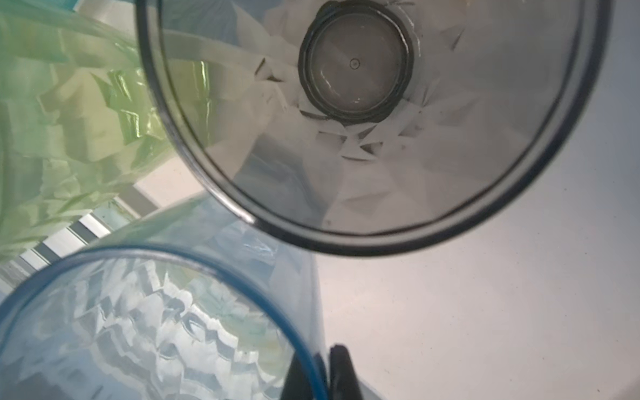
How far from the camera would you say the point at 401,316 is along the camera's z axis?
236mm

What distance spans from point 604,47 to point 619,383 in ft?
0.82

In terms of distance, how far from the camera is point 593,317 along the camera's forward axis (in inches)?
8.99

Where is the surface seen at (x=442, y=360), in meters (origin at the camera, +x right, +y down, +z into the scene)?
(0.076, 0.092, 0.241)

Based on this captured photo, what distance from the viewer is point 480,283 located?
22.8 centimetres

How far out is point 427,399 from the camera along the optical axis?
0.25 m

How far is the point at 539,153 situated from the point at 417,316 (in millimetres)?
181

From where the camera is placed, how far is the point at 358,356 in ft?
0.80

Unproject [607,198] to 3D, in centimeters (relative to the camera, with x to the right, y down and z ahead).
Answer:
(16.0, -0.2, 21.0)

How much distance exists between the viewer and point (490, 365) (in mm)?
240

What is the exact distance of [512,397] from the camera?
0.24 metres

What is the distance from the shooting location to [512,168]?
0.07 meters

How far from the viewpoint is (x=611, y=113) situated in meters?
0.20

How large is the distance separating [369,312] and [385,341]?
0.067ft

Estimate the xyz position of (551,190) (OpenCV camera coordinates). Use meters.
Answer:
(0.130, -0.006, 0.211)
